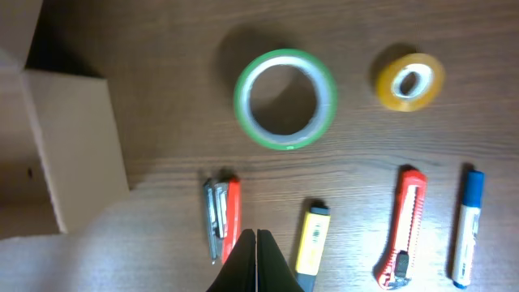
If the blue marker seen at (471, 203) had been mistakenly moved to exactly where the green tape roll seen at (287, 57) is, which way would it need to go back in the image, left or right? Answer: right
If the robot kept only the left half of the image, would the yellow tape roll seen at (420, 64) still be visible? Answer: no
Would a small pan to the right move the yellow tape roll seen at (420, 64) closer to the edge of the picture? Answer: no
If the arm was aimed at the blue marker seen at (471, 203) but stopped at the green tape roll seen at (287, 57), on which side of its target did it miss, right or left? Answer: left
